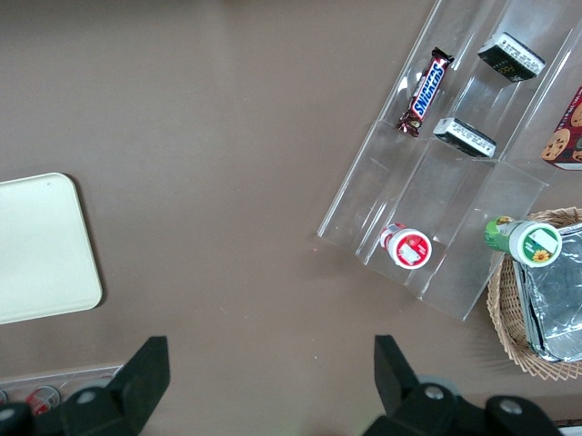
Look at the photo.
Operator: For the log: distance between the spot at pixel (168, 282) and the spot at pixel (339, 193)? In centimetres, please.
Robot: 33.9
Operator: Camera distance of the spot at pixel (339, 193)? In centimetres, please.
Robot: 61.9
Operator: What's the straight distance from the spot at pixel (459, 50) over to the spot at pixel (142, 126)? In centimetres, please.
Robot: 52.7
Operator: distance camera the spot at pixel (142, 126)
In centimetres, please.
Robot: 60.1
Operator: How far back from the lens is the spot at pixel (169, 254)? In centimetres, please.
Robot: 63.1
